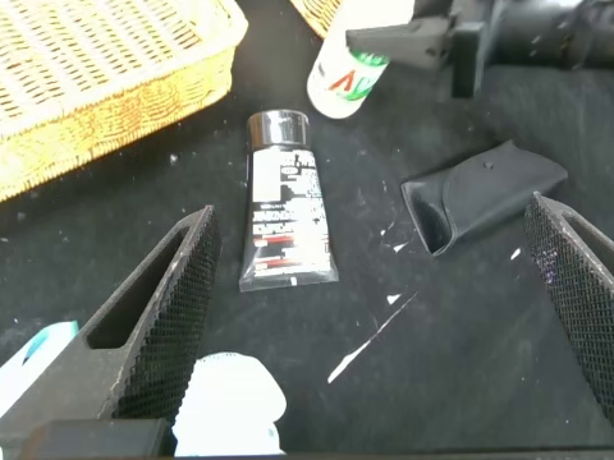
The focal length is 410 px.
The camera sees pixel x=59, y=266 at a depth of 27.2 centimetres.
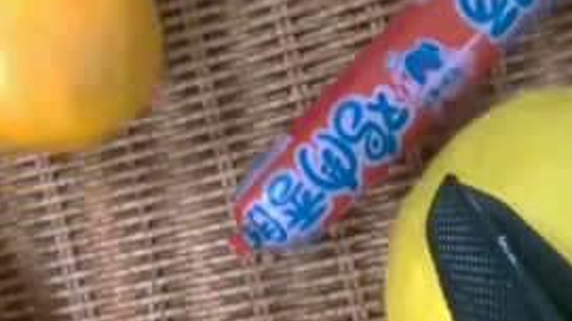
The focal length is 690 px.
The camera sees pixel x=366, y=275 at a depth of 21.9 centimetres.
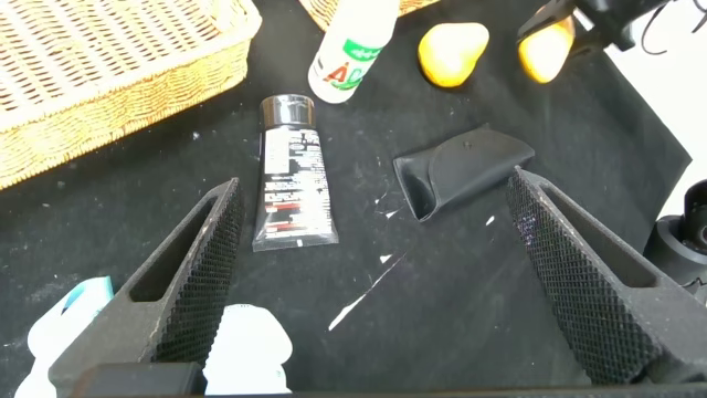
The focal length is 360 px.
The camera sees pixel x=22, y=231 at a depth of 23.9 centimetres.
